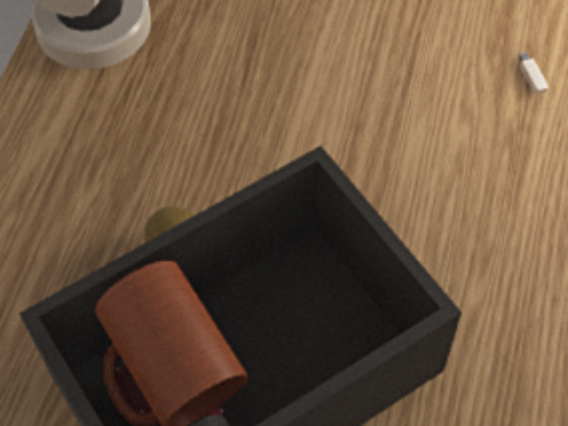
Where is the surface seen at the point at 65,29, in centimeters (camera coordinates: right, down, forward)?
(-23.7, -19.9, 111.6)

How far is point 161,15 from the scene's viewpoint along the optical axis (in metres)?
1.17

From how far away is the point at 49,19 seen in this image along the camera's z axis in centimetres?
112.4

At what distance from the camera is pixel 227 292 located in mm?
981

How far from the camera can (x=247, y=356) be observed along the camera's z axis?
3.102 feet

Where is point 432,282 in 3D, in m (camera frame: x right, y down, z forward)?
(0.122, 0.057, 0.852)

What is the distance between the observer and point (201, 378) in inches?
30.85

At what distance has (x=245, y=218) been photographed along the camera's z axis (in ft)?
3.02

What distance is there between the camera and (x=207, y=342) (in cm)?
80.3

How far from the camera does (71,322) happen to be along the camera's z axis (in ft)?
2.88

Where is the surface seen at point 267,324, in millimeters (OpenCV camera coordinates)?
(-15, 104, 962)

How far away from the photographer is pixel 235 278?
98.9 cm
